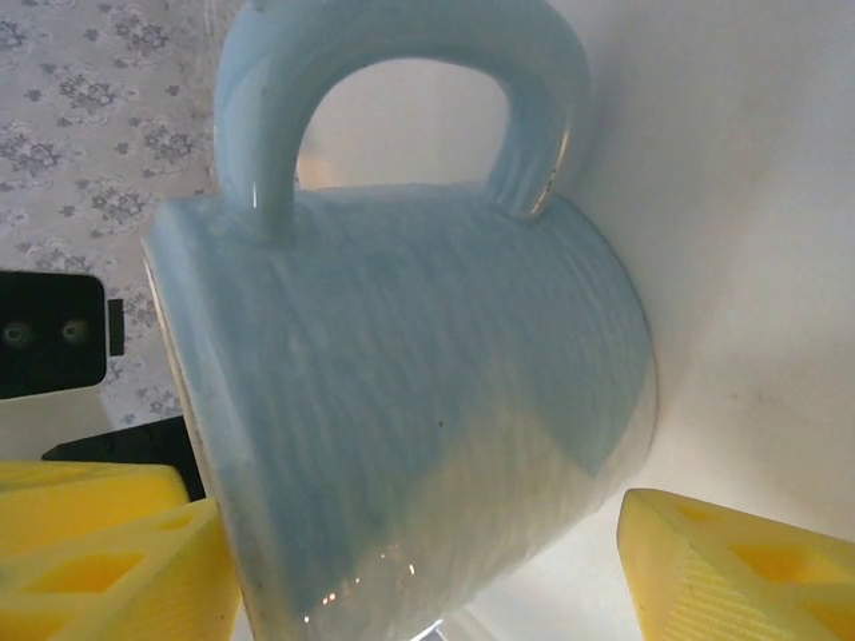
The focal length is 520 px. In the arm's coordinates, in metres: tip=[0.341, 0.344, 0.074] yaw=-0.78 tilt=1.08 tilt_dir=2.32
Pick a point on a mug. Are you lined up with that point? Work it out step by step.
Mug: at (414, 401)
Where the gripper would land if lowered vertically: (629, 436)
Offset right in the image ≈ 0.005 m (measured in the arm's xy plane; from this camera angle, the point appears left of the landing spot)
Offset up in the image ≈ 0.029 m
Image right, in the arm's axes = (cos(yaw), sin(yaw)) = (cos(-0.78), sin(-0.78)) = (0.711, -0.703)
Image up, in the arm's axes = (-sin(yaw), cos(yaw)) = (0.703, 0.711)
Move = offset right × image right + offset up × image up = 0.005 × (0.711, -0.703) + 0.029 × (0.703, 0.711) = (0.024, 0.017) m
Target = tip + move = (0.341, 0.344) + (0.024, 0.017) = (0.365, 0.361) m
Distance to move = √(0.024² + 0.017²) = 0.029 m
Lined up (within 0.02 m)? 0.029 ≥ 0.02, so no
